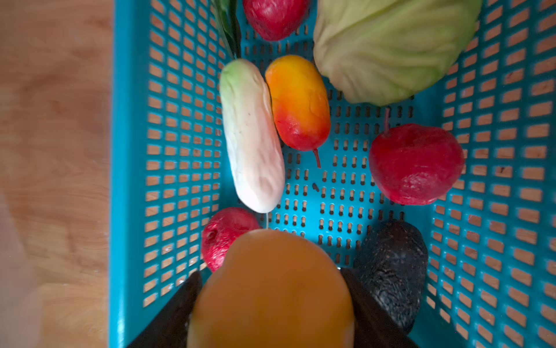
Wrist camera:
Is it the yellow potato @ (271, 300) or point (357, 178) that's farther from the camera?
Point (357, 178) is further away.
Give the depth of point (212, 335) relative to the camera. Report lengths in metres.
Around 0.060 m.
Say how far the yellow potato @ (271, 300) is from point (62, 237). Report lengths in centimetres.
My estimate is 39.2 cm.
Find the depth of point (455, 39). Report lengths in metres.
That's 0.110 m.
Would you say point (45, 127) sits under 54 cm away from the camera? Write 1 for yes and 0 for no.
1
